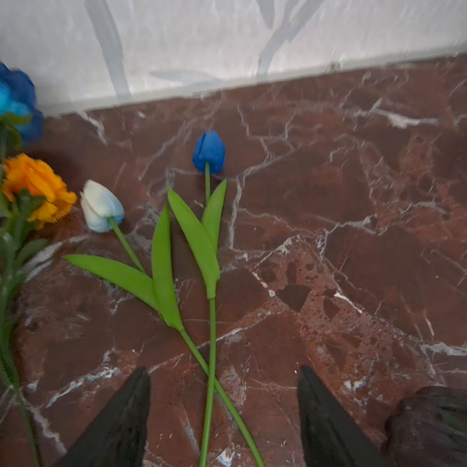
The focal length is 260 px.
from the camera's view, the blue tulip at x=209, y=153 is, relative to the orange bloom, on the right.
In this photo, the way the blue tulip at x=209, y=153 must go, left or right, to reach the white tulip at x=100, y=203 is left.
